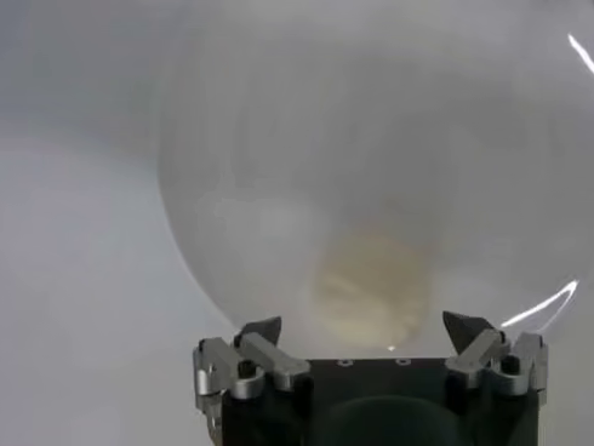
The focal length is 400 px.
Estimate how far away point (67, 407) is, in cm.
27.1
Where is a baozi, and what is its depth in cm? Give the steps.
Location: (370, 289)
Opposite edges: (349, 344), (395, 238)
Size in pixels = √((395 - 349)² + (344 - 238)²) = 116 px
Actual size ≈ 8.3 cm
Depth = focal length × actual size / size in pixels = 400 × 8.3 / 116 = 28.6 cm
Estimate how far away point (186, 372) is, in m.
0.278
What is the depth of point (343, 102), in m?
0.265
